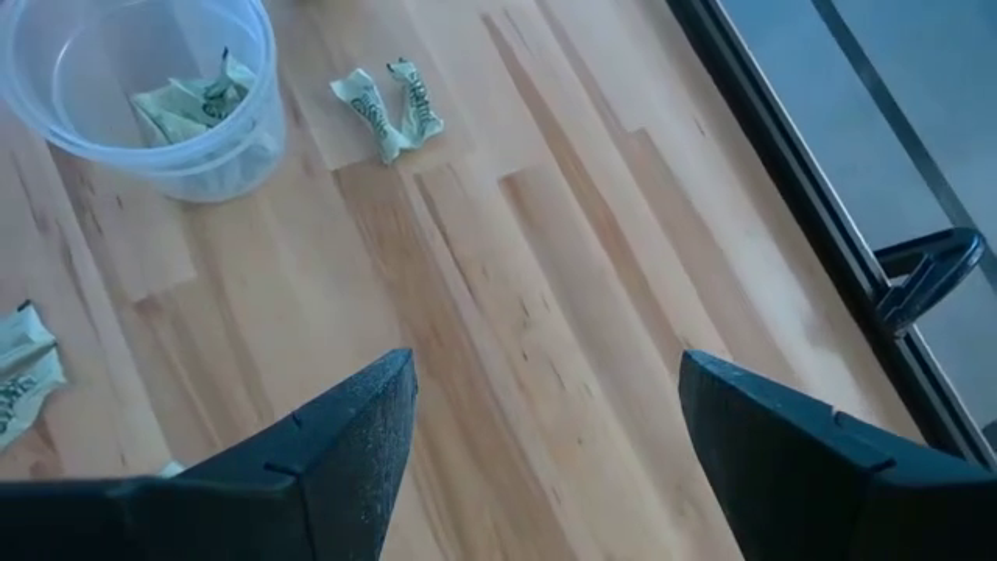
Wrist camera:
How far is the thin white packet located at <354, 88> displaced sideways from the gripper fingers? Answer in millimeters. Estimate: 106 millimeters left.
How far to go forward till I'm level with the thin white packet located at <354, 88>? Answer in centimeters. The thin white packet located at <354, 88>: 23.5 centimeters.
